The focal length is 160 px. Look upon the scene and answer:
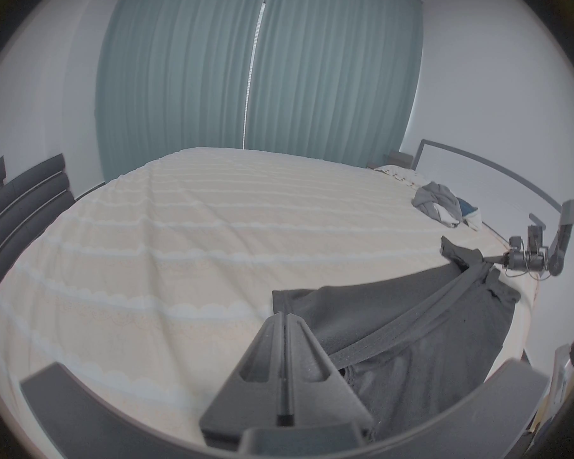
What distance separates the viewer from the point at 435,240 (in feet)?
1.20

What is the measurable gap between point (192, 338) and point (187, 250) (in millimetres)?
119

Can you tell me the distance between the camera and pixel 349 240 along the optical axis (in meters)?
0.28

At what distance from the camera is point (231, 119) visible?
48.92 inches

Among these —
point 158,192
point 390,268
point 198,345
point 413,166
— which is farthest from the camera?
point 413,166

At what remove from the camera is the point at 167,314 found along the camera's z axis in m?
0.12

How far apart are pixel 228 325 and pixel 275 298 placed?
0.174ft

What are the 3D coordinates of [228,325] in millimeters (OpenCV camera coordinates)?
(-53, 86, 129)

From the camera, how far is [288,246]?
24.2 cm

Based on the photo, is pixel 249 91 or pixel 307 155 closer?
pixel 249 91

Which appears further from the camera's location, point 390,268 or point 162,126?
point 162,126

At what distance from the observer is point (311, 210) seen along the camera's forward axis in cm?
36.2

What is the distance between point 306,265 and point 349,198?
1.110 feet

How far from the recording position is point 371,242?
29.1cm

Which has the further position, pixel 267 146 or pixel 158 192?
pixel 267 146

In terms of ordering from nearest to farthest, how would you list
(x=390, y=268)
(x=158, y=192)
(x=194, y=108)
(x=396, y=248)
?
1. (x=390, y=268)
2. (x=396, y=248)
3. (x=158, y=192)
4. (x=194, y=108)

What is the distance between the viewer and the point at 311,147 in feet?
4.89

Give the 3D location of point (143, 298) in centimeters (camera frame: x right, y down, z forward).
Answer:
(-14.6, 6.9, 12.5)

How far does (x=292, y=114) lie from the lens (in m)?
1.30

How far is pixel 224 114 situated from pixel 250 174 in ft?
3.75

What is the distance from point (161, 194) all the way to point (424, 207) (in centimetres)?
90.2

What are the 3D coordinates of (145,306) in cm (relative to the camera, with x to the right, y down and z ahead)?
(-13.8, 7.5, 11.8)

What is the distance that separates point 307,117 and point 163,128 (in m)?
1.34
